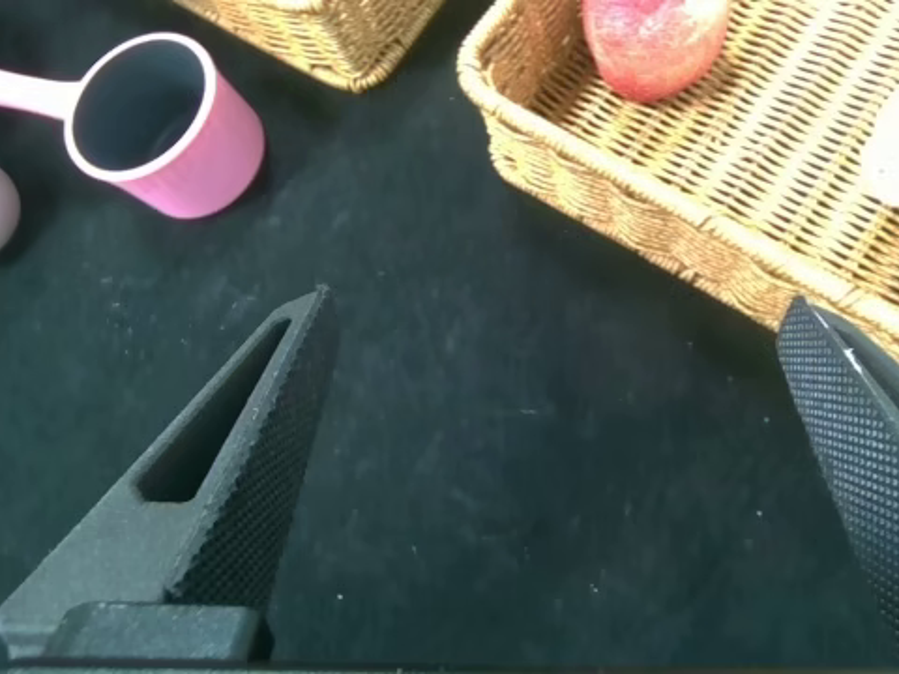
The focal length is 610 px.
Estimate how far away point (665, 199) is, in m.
0.229
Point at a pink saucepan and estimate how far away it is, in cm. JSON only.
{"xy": [162, 124], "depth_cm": 36.8}
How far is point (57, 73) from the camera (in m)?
0.403
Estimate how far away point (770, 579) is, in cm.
24.9
